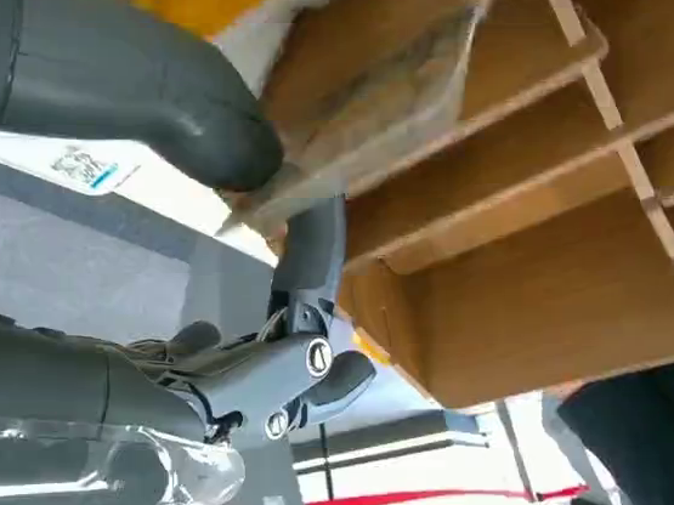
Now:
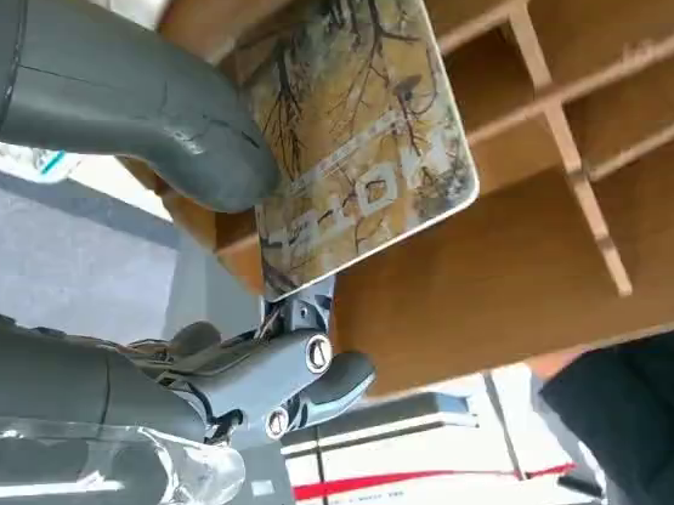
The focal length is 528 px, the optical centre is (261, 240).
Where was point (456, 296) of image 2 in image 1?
[496, 311]
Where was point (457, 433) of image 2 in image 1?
[466, 452]
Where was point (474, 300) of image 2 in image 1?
[514, 314]
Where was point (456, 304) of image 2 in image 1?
[496, 318]
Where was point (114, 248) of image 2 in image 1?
[127, 260]
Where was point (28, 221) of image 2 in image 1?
[43, 233]
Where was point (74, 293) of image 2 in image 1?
[86, 305]
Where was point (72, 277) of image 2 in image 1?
[84, 289]
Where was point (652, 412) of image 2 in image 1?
out of view
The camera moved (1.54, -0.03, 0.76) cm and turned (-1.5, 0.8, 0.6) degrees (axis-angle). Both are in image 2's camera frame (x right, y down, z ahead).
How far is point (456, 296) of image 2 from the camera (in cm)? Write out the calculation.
Match in image 1: (496, 311)
Lens distortion: small
Corrected for the turn = (496, 311) rotated by (1.5, -0.8, -0.6) degrees = (487, 294)
Shift in x = 487 - 456 = 31 px
Pixels from centre = 487 - 261 = 226 px
Depth = (focal length × move right - pixels from centre × move ahead) / shift = (528 × 1.54 - 226 × 0.76) / 31 = (813.12 - 171.76) / 31 = 641.36 / 31 = 20.7 cm
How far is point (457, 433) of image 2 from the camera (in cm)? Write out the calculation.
Match in image 1: (466, 452)
Lens distortion: small
Corrected for the turn = (466, 452) rotated by (1.5, -0.8, -0.6) degrees = (458, 433)
Shift in x = 458 - 457 = 1 px, too small to triangulate
Depth by eye ≈ 493.6 cm
